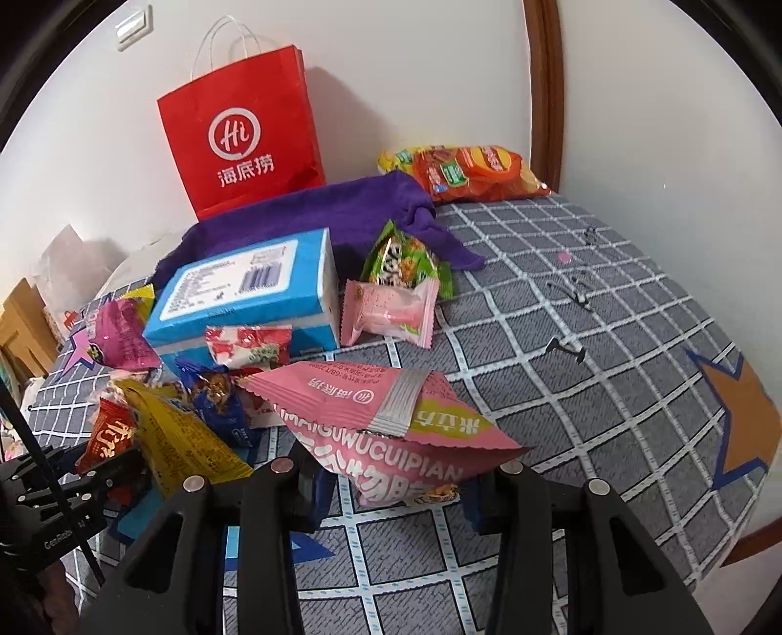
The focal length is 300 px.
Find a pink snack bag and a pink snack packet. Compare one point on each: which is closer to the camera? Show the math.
Pink snack bag: at (337, 409), depth ≈ 7.8 cm
Pink snack packet: at (381, 309), depth ≈ 20.8 cm
Comparison: 7.8 < 20.8
Answer: pink snack bag
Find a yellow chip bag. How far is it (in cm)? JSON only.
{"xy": [180, 448], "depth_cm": 12.8}
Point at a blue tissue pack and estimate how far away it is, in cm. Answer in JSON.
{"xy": [281, 281], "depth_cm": 18.5}
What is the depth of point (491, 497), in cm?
6.9
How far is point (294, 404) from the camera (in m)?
0.081
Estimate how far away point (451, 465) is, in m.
0.066
